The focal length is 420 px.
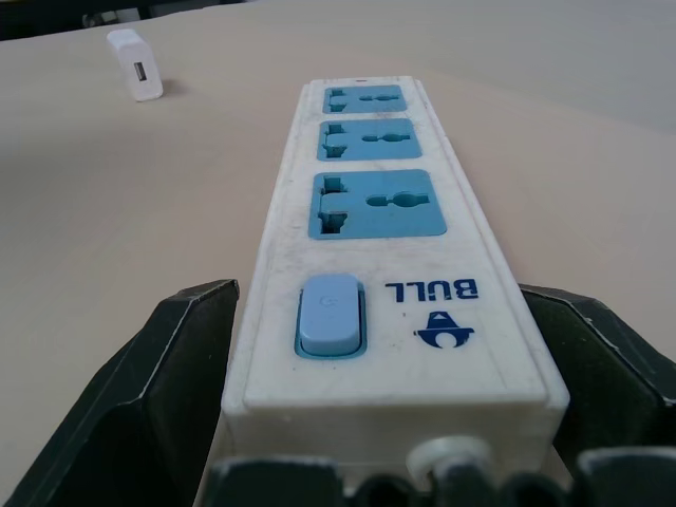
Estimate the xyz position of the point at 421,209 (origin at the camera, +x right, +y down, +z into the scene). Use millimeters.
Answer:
(22, -11, 103)

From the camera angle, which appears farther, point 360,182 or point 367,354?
point 360,182

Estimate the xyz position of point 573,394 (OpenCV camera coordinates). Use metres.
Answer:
(0.040, 0.024, 0.069)

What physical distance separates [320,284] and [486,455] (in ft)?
0.128

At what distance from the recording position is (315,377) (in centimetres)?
6.6

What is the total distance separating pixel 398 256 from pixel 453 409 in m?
0.034

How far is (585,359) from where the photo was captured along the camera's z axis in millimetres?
69

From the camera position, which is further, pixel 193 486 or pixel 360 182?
pixel 360 182

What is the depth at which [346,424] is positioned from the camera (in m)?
0.064

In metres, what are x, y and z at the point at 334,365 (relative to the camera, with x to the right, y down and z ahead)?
(0.000, 0.018, 0.068)

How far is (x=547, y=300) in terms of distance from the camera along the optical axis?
0.079 meters

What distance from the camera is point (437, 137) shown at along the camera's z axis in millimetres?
135

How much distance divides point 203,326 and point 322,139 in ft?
0.255

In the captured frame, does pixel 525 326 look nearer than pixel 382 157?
Yes

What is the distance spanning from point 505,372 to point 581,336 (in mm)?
16

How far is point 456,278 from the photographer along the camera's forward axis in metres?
0.081

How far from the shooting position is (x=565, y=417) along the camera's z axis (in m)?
0.070

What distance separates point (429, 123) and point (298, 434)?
11.5 cm

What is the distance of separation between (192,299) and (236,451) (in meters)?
0.028

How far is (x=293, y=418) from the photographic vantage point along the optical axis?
6.4 cm

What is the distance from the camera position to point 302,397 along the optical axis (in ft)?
0.209
